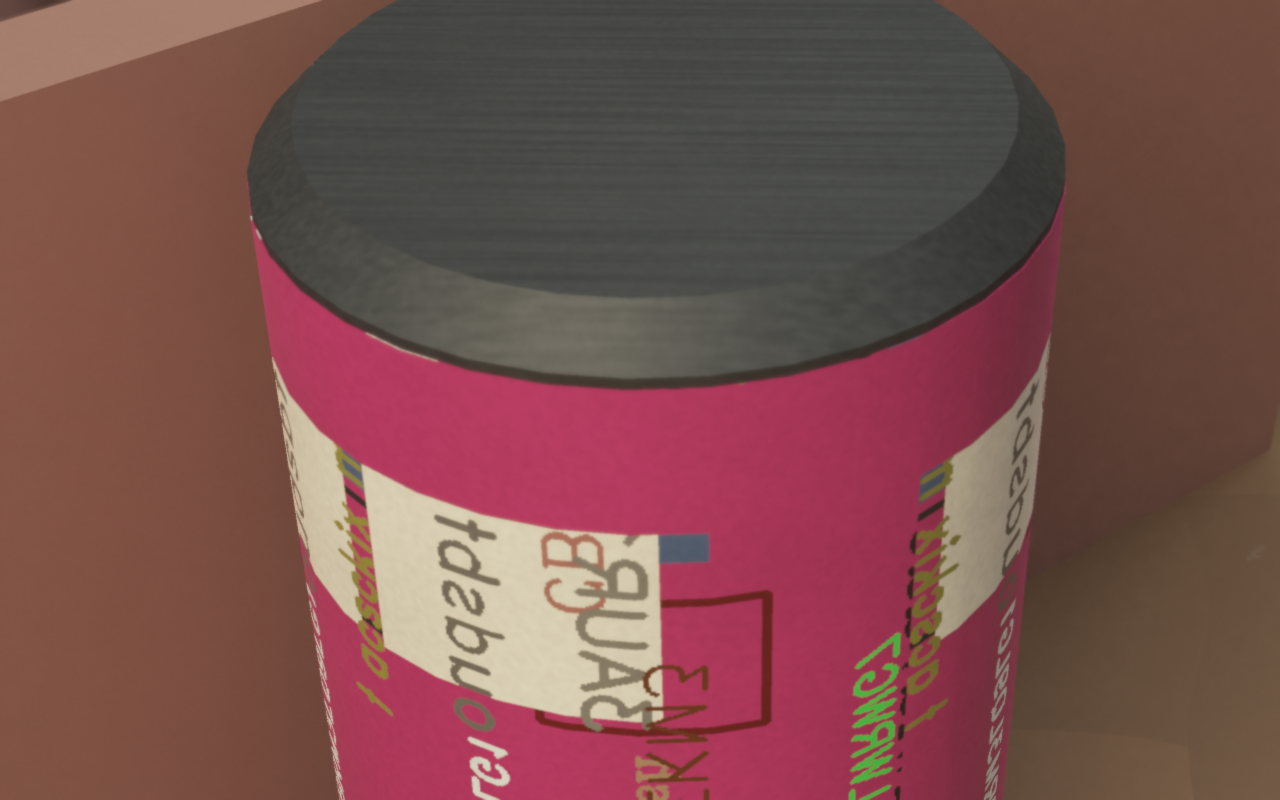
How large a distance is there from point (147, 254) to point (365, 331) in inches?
1.85

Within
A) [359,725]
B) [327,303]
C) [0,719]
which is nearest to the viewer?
[327,303]

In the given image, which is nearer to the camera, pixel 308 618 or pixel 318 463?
pixel 318 463

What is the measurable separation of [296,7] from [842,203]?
0.06 m

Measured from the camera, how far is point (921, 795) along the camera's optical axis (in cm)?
18.9

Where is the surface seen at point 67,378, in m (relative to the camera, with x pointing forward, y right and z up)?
(0.201, -0.052, 0.002)

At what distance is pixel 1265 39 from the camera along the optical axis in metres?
0.28

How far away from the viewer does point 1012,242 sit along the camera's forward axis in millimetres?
164

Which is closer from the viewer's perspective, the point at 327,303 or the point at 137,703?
the point at 327,303

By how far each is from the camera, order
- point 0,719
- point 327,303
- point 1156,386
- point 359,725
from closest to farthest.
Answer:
1. point 327,303
2. point 359,725
3. point 0,719
4. point 1156,386

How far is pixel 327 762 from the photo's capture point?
9.69 inches

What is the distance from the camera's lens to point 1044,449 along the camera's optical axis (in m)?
0.30

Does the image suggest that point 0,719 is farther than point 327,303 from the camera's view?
Yes

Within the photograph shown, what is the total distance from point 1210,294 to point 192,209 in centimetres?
15.9

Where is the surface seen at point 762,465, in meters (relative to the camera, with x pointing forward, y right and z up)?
(0.159, 0.009, -0.005)

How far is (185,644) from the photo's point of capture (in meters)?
0.23

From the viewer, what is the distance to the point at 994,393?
0.17m

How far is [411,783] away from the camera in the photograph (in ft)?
0.62

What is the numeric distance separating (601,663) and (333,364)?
3.1 centimetres

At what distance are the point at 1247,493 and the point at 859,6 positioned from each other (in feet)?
0.53

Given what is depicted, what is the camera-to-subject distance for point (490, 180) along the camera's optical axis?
0.17 m

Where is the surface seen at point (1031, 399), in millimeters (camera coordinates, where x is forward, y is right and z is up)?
(178, 31, 0)
